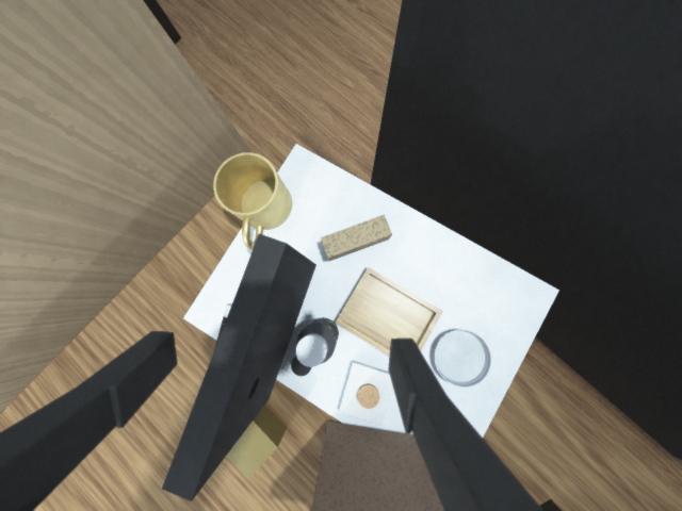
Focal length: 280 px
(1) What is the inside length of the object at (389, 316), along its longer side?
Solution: 10.2 cm
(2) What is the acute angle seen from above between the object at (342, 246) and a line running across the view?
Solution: 20 degrees
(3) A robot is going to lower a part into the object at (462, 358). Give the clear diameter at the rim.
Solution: 7.1 cm
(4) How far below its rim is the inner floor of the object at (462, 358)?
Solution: 1.1 cm
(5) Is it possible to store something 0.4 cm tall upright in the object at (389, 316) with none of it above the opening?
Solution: Yes
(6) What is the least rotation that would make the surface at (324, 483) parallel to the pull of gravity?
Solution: 13 degrees
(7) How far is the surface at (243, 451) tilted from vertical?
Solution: 90 degrees
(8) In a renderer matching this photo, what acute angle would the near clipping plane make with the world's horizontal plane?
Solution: 7 degrees
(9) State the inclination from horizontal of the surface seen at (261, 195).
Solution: 0 degrees
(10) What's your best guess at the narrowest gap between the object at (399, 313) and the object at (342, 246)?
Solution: 2.7 cm
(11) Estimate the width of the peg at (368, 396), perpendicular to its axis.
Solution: 2.9 cm
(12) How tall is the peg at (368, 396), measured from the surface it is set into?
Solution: 0.6 cm
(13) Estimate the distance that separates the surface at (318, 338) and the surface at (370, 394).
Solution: 13.9 cm
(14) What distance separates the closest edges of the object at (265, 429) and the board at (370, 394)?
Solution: 7.5 cm
